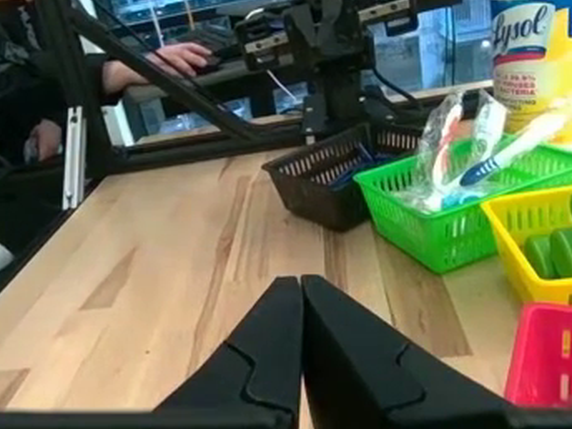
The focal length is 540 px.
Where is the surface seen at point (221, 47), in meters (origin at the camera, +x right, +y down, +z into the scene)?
(-0.147, -0.380, 1.211)

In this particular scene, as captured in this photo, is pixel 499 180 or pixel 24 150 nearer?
pixel 499 180

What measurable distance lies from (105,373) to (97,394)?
0.021 meters

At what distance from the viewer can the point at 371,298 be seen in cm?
41.2

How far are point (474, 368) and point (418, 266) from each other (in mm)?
118

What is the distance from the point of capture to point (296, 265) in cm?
47.5

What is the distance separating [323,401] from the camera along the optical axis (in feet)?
0.277

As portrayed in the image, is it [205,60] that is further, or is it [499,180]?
[205,60]

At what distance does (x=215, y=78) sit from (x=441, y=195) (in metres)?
0.795

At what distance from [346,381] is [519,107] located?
577mm

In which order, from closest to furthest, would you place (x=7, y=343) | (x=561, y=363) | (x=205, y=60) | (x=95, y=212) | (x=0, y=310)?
(x=561, y=363), (x=7, y=343), (x=0, y=310), (x=95, y=212), (x=205, y=60)

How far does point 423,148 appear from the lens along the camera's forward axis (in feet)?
1.602

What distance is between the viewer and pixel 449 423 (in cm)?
4.5

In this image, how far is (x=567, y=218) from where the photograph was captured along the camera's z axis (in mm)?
387

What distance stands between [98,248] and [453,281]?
1.231 ft

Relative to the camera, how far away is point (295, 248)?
0.505 m

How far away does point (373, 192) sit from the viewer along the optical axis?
45.7cm

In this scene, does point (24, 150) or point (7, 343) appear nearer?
point (7, 343)

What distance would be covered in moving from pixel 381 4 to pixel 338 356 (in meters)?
0.535

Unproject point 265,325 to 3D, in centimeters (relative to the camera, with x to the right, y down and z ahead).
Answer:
(-0.3, 1.6, 8.1)

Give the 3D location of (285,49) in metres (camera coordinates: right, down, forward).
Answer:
(-0.002, -0.178, 0.575)

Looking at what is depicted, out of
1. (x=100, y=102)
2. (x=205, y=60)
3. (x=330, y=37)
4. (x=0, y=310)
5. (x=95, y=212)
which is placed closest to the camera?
(x=0, y=310)

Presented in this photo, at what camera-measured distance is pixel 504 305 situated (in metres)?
0.377
